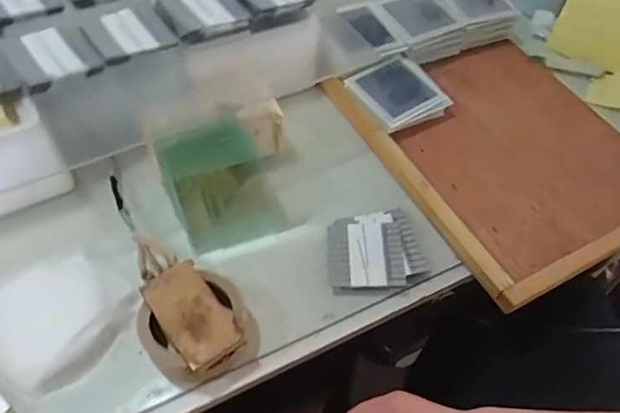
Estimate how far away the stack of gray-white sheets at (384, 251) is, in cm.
55.2
